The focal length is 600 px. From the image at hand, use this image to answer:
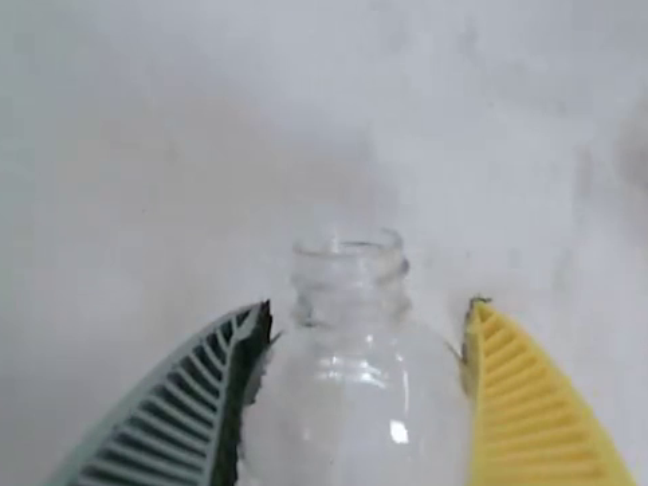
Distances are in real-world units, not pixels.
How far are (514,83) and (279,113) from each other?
65mm

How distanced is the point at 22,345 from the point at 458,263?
0.13 m

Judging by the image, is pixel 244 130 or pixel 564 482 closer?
pixel 564 482

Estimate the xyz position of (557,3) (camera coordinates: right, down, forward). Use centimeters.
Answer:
(6.2, -6.4, 15.8)

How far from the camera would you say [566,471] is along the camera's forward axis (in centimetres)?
8.7

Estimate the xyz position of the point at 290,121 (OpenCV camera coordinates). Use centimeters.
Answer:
(-0.9, -3.4, 16.8)

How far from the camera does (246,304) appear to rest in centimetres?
17.6

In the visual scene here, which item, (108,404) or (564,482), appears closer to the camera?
(564,482)

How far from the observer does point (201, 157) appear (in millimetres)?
172

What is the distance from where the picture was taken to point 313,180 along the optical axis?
169 millimetres

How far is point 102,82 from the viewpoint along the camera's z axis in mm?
172

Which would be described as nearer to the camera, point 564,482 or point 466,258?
point 564,482

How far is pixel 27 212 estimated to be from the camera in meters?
0.18

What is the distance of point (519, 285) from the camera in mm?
168

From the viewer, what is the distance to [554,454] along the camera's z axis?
0.298 feet

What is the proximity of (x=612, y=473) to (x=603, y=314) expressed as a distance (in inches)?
3.54
